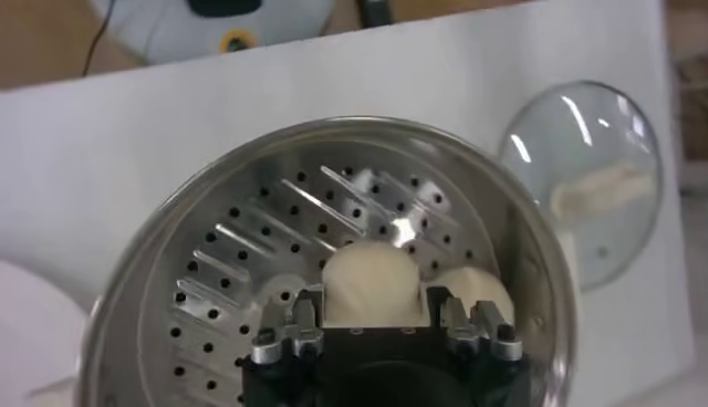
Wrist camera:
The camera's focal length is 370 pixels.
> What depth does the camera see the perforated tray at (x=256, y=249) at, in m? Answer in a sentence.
The camera sees the perforated tray at (x=256, y=249) at a depth of 0.258 m.
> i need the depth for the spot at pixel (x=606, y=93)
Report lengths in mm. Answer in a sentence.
The z-distance from the camera to the spot at pixel (x=606, y=93) is 515 mm.
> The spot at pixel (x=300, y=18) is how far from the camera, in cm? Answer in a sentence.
From the viewpoint of this photo, the spot at pixel (x=300, y=18) is 86.9 cm away.
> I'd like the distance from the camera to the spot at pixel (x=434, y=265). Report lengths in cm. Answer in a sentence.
The z-distance from the camera to the spot at pixel (x=434, y=265) is 30.3 cm.
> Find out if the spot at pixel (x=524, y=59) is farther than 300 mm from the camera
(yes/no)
Yes
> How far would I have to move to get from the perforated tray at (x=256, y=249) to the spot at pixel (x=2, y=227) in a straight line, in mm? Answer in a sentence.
A string stretched from the perforated tray at (x=256, y=249) to the spot at pixel (x=2, y=227) would measure 273 mm.
